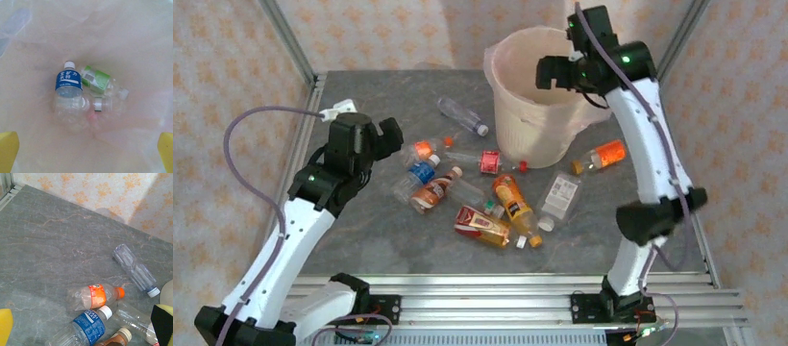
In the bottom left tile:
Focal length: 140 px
The blue-wrapped bottle @ [87, 328] lies roughly 0.221 m from the fingertips.
